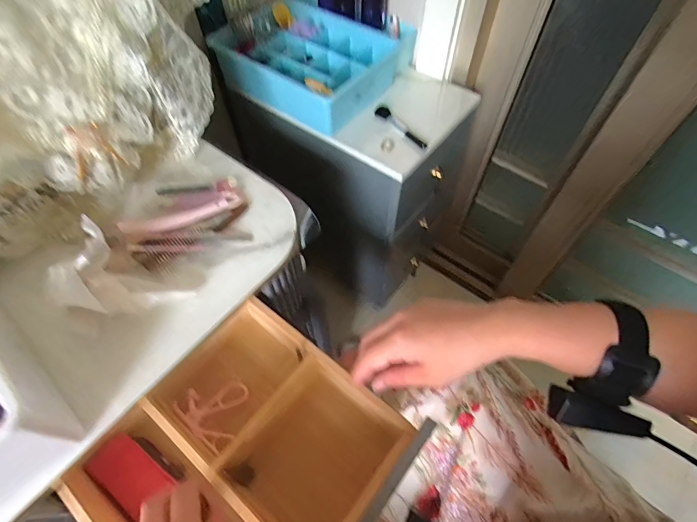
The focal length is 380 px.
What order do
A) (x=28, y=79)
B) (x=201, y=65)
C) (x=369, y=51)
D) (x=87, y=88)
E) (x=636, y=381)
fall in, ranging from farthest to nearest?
(x=369, y=51)
(x=201, y=65)
(x=87, y=88)
(x=28, y=79)
(x=636, y=381)

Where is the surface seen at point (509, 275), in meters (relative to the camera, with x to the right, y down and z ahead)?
(0.486, 0.044, 1.150)

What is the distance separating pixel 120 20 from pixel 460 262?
1038 mm

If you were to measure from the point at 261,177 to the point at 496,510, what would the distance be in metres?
0.50

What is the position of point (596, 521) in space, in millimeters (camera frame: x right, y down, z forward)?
(266, 279, 408)

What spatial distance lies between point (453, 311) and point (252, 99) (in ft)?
1.91

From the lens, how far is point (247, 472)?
0.43 meters

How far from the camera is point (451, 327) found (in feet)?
1.04

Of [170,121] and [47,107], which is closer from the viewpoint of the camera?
[47,107]

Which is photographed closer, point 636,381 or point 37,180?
point 636,381

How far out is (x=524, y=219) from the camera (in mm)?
995

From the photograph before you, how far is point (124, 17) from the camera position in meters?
0.42

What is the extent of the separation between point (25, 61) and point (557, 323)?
55.3 cm

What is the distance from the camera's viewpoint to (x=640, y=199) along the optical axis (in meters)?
0.90

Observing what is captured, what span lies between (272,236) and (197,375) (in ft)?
0.66

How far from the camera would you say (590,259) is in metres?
0.95

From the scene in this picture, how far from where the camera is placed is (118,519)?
0.37 m

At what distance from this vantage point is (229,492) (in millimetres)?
356

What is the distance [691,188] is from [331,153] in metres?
0.78

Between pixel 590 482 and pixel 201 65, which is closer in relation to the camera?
pixel 590 482

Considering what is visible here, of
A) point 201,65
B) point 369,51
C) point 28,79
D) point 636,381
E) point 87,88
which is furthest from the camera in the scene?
point 369,51

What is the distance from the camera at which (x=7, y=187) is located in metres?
0.39

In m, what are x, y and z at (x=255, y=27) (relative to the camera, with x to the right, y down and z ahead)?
(-0.166, -0.417, 0.679)
